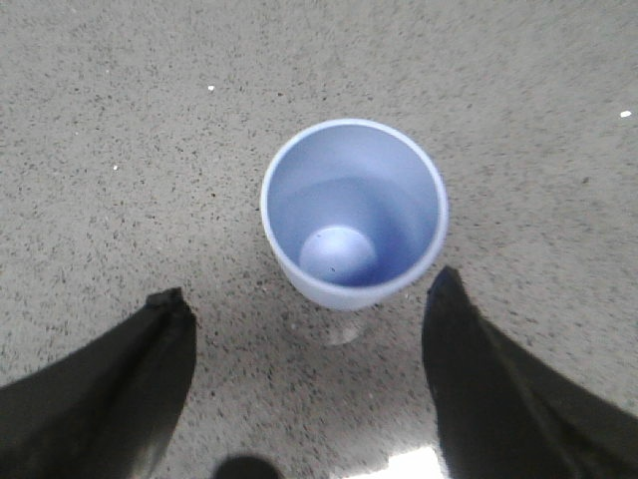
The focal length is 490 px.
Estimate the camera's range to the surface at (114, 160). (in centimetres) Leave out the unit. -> 32.7
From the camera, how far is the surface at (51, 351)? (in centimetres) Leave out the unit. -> 28.3
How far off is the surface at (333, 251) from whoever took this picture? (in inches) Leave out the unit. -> 12.1
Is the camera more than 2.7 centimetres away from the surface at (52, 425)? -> Yep
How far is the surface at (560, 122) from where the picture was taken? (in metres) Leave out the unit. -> 0.343
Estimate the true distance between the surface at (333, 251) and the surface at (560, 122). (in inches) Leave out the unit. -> 7.3
